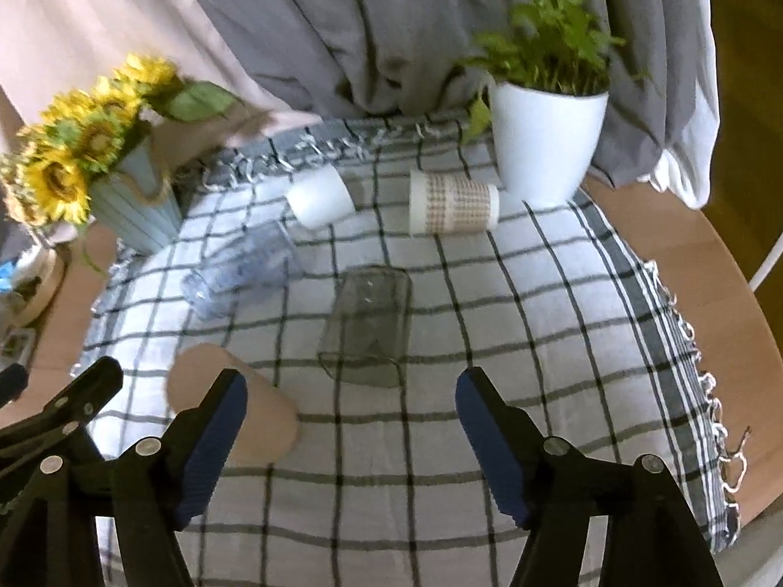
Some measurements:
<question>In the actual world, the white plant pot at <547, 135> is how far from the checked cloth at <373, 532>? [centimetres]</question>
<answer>Around 39.5 centimetres, point to point.</answer>
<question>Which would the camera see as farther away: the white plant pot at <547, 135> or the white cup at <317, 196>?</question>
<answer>The white cup.</answer>
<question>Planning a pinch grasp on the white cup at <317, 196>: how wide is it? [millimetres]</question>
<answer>Approximately 67 millimetres.</answer>
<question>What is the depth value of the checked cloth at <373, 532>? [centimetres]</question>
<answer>Close to 22.6 centimetres.</answer>
